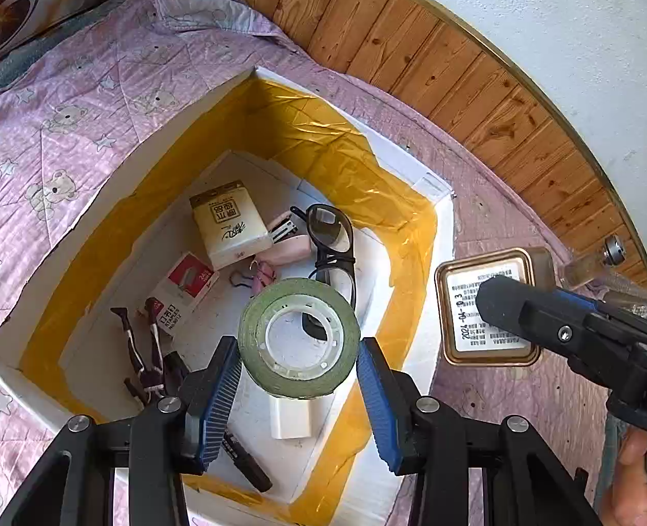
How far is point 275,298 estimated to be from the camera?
0.403 ft

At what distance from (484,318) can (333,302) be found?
60mm

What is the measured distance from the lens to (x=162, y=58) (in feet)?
1.180

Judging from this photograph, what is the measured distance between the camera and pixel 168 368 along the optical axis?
214 mm

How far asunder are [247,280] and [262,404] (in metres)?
0.111

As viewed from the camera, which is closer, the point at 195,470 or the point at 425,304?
the point at 195,470

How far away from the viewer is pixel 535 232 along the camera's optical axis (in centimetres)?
61.5

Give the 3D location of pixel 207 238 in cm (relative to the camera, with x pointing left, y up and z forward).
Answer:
(9.5, 2.0, 24.7)

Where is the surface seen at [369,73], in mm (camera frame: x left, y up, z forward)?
(-94, 362, 524)

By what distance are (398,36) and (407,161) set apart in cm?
35.6

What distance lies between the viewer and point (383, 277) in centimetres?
34.1

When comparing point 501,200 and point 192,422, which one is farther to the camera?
point 501,200

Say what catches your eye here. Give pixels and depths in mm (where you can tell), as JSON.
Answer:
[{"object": "beige carton", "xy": [229, 223], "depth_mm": 255}, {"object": "pink stapler", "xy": [291, 246], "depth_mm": 290}, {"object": "clear capped bottle", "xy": [606, 254]}, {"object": "white box", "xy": [42, 269], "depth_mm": 111}, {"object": "green tape roll", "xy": [324, 305], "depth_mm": 126}, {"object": "white block", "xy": [293, 418], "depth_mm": 227}]

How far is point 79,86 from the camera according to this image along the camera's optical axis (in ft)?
0.921

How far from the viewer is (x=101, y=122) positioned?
0.283m

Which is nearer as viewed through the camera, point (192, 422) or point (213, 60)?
point (192, 422)

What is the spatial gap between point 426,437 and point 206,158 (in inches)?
11.52

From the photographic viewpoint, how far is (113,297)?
0.221 meters
